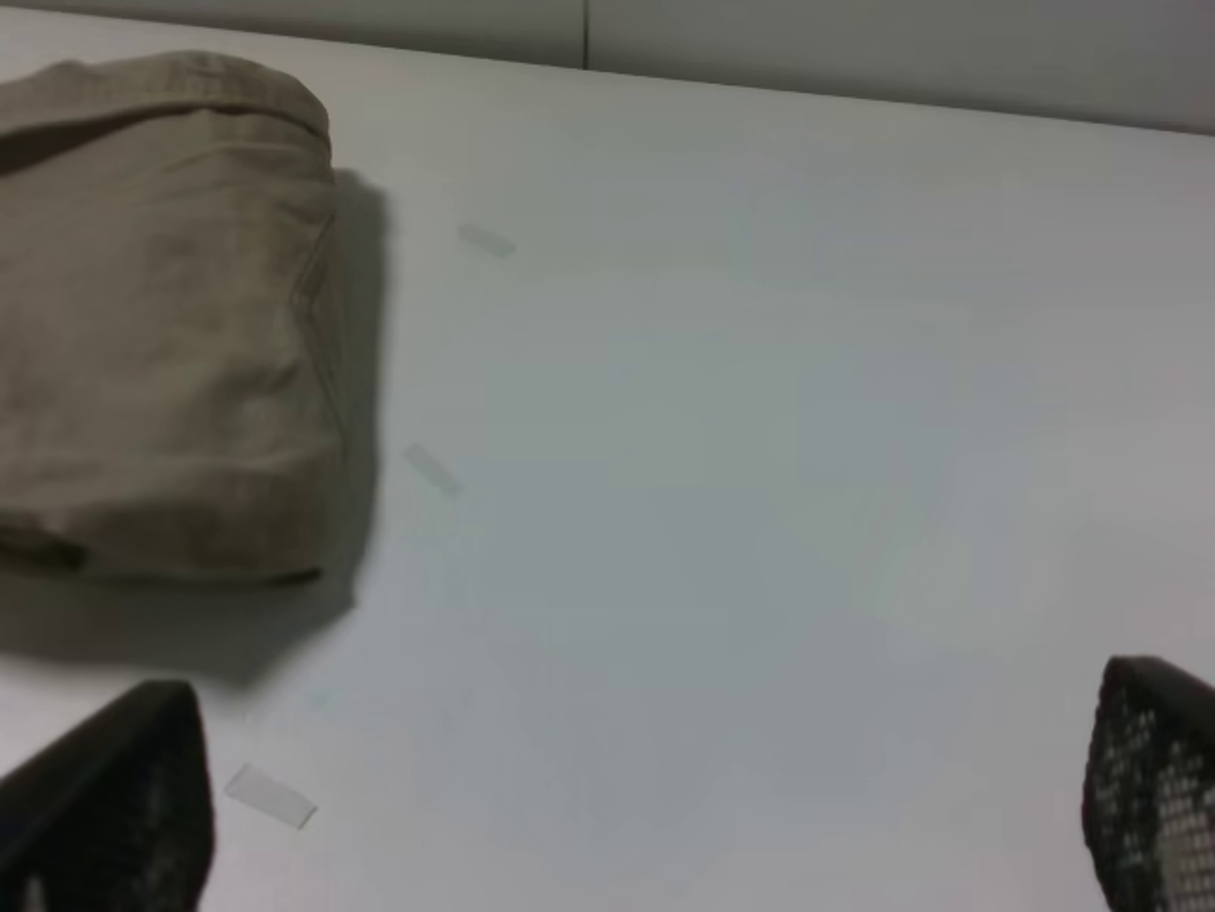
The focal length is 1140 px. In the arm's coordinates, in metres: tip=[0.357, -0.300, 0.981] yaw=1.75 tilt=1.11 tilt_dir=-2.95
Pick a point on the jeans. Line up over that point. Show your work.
Jeans: at (162, 323)
Where the gripper would land: below the picture
Error right in the picture ≈ -0.169 m
Error up in the picture ≈ 0.257 m
Picture right, in the arm's axes = (cos(yaw), sin(yaw)) = (cos(1.75), sin(1.75)) = (-0.178, 0.984)
Picture up, in the arm's axes = (-sin(yaw), cos(yaw)) = (-0.984, -0.178)
Move = error right × picture right + error up × picture up = -0.169 × (-0.178, 0.984) + 0.257 × (-0.984, -0.178) = (-0.223, -0.212) m
Goal = tip + move = (0.357, -0.300) + (-0.223, -0.212) = (0.134, -0.512) m
Length of the move = √((-0.223)² + (-0.212)²) = 0.308 m
Lined up before the move (within 0.02 m)? 0.308 ≥ 0.02, so no
